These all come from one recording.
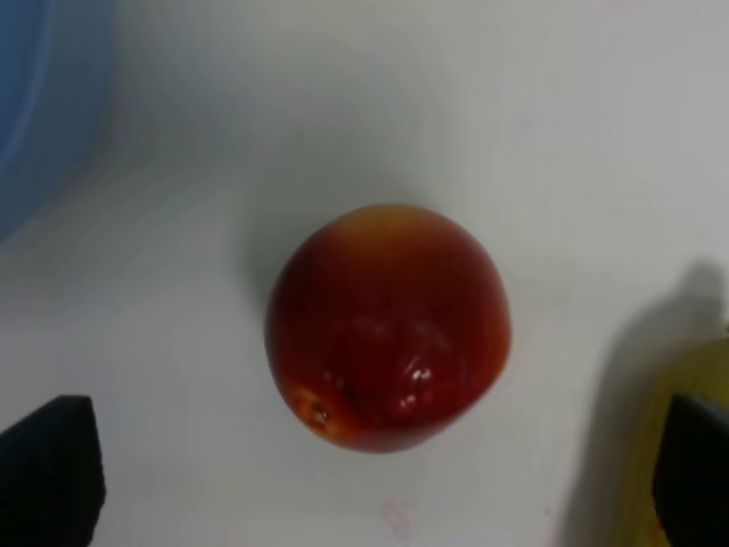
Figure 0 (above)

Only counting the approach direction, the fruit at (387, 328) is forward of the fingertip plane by 6.0 cm.
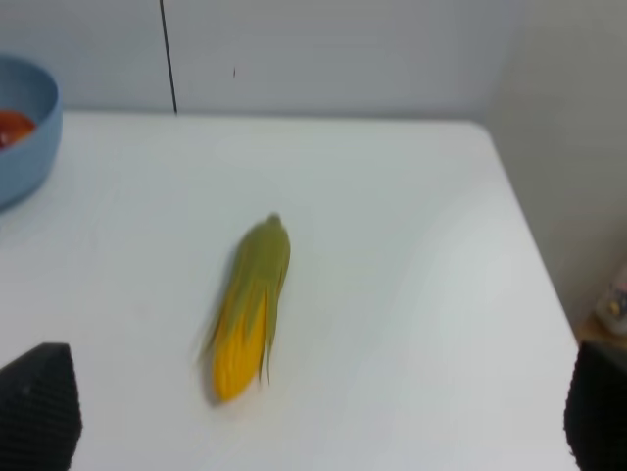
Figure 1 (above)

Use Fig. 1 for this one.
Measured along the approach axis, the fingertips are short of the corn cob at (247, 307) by 32.7 cm.
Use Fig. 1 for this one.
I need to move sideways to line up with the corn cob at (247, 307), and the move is 5.6 cm to the left.
